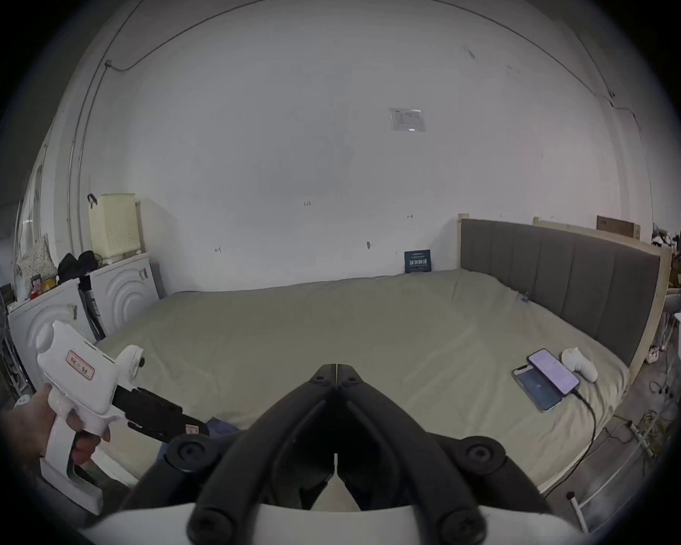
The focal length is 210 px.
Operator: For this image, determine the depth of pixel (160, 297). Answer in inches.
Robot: That's 51.4 inches.
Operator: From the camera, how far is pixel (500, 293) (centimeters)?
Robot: Approximately 66.9 centimeters.
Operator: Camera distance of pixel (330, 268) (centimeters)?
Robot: 125.8 centimeters.
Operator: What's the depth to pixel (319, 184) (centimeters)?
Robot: Its depth is about 114.3 centimeters.
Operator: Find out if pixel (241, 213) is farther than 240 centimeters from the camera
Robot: no
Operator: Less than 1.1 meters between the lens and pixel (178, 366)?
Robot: yes
